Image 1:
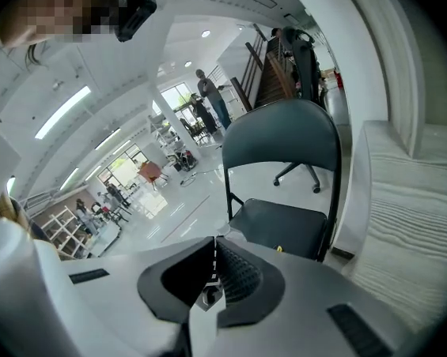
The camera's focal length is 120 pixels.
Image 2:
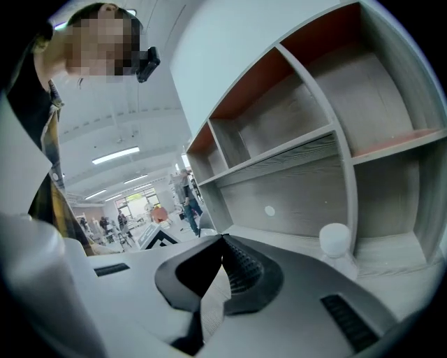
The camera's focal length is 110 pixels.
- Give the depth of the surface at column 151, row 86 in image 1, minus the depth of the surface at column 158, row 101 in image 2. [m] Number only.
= 0.8
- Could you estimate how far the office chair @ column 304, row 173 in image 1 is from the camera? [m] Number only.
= 1.0
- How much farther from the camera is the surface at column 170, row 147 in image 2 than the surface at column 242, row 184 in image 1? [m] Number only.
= 2.1
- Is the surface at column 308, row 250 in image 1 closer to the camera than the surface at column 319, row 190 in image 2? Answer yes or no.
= no
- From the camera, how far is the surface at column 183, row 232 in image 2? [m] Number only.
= 2.6
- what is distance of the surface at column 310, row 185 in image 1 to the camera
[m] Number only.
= 0.9
